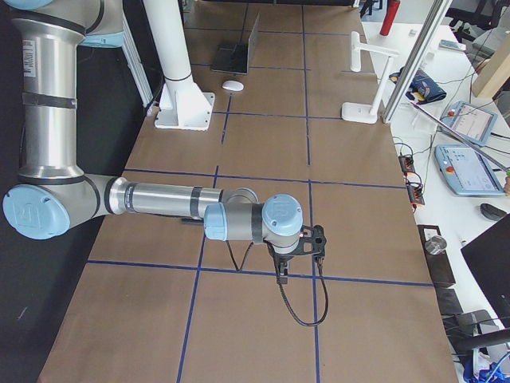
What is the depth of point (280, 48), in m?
1.839
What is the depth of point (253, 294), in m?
0.974
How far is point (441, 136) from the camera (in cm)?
153.1
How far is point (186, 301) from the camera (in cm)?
96.3
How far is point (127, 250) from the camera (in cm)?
106.6
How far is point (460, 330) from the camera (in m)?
0.991
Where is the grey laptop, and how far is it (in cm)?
(233, 58), 173.8 cm
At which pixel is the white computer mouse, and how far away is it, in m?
(232, 85), 1.571 m
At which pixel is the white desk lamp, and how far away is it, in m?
(353, 112), 1.452 m
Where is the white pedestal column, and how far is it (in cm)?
(183, 104), 138.1 cm
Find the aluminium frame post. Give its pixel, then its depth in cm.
(437, 12), 101.7 cm
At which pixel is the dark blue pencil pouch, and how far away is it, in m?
(423, 88), 1.716 m
